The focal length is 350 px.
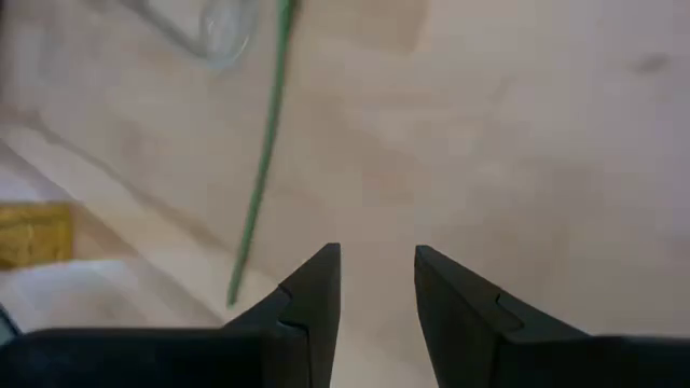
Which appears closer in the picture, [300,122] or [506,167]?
[506,167]

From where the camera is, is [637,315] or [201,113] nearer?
[637,315]

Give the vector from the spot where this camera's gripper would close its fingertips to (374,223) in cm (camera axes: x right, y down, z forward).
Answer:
(0.3, -0.4, 7.2)

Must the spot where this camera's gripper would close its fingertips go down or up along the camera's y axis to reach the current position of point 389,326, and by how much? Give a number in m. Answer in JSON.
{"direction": "down", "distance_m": 0.048}

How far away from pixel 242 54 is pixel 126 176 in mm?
154

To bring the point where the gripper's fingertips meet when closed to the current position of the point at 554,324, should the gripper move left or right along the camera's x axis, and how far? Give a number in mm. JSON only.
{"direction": "right", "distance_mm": 26}

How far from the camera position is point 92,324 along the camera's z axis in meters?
0.32

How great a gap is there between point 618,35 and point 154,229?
1.001 ft

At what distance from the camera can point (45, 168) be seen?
36.6 centimetres

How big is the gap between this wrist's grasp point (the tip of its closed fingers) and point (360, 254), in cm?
7.7

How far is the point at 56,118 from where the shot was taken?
356mm

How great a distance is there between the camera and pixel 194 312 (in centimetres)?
24.9

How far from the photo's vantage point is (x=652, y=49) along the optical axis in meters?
0.13

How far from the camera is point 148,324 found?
0.28m

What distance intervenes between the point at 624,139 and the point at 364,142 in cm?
11.0

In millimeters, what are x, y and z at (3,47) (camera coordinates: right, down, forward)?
(-419, -180, 424)

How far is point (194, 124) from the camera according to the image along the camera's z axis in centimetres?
25.2

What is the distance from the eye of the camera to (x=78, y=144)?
1.096 ft

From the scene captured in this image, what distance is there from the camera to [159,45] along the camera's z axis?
274mm

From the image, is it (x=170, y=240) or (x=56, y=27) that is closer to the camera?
(x=170, y=240)

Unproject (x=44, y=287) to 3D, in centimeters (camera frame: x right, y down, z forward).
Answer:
(-32.0, 9.7, 36.5)

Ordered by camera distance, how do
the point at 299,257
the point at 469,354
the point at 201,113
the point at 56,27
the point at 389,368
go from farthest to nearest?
the point at 56,27 > the point at 201,113 > the point at 299,257 > the point at 389,368 > the point at 469,354

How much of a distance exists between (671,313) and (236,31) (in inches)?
10.48

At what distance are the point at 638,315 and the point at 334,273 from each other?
0.12 meters

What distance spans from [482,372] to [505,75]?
0.13m

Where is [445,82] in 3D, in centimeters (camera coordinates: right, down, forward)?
(4.6, -5.3, 16.4)

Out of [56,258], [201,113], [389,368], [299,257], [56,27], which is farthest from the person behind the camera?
[56,27]
